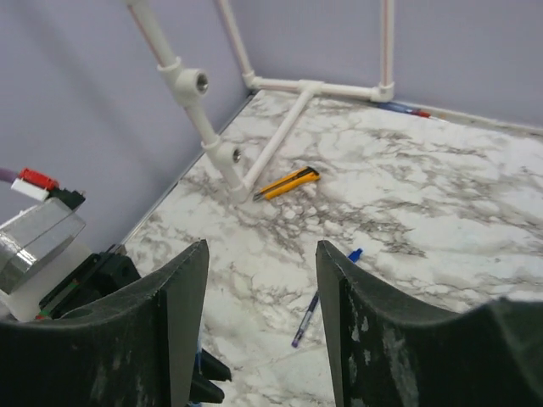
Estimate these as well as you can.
* **depth at the purple-blue pen located at (357, 253):** 569 millimetres
* **the purple-blue pen located at (357, 253) left-right offset from the fingertips:** right: 150 millimetres
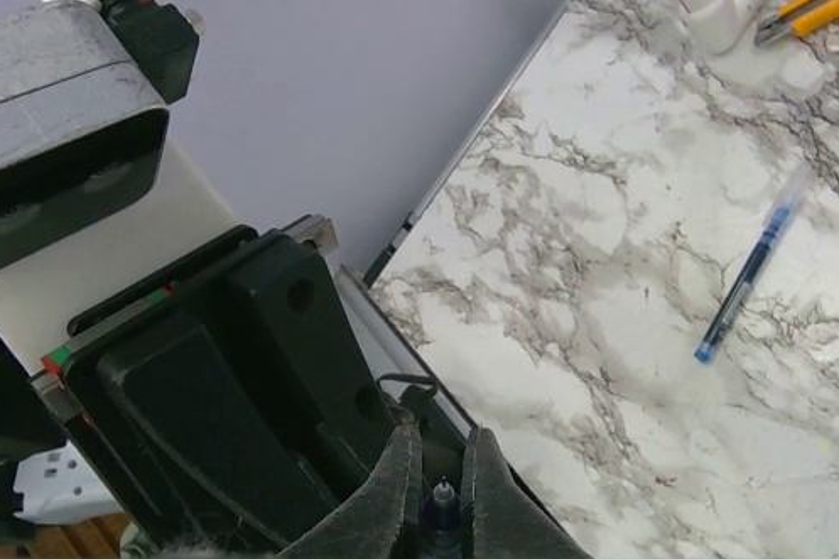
* **depth at the dark blue pen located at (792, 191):** 428 millimetres
* **the dark blue pen left-right offset from the fingertips:** right: 210 millimetres
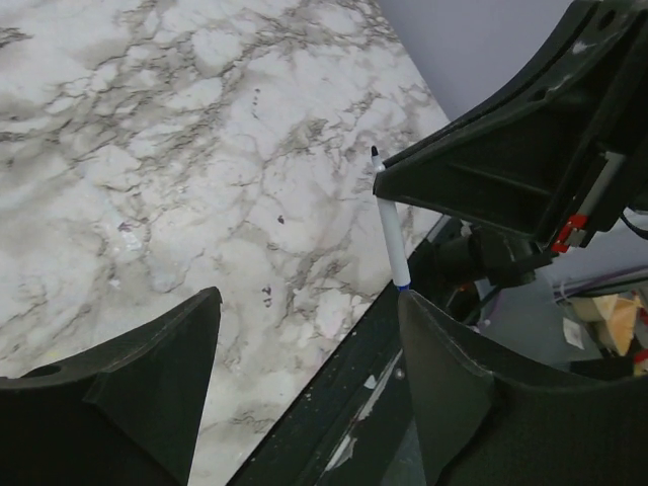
* **depth at the whitish pen:** 210 millimetres
* **the whitish pen left-right offset from the fingertips:** right: 40 millimetres
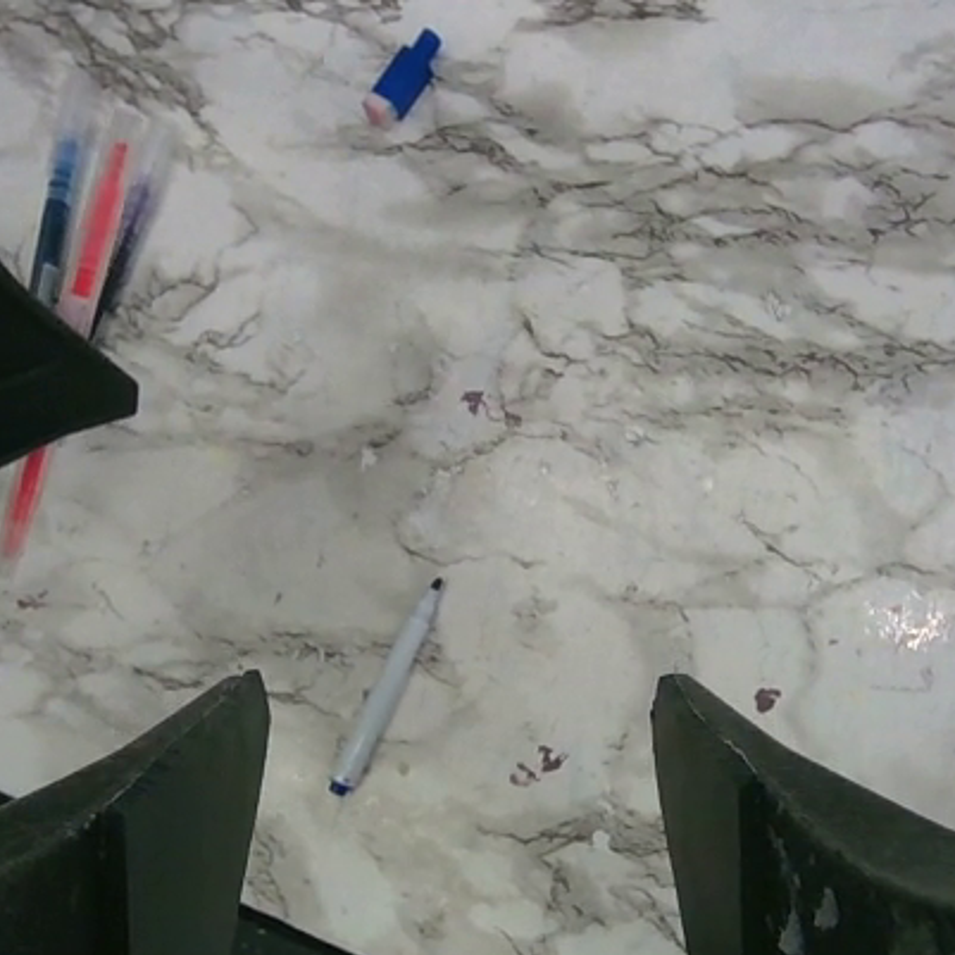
* **depth at the white pen located at (387, 691):** 345 millimetres
* **the blue pen cap located at (403, 82) left-right offset from the fingertips:** left: 28 millimetres
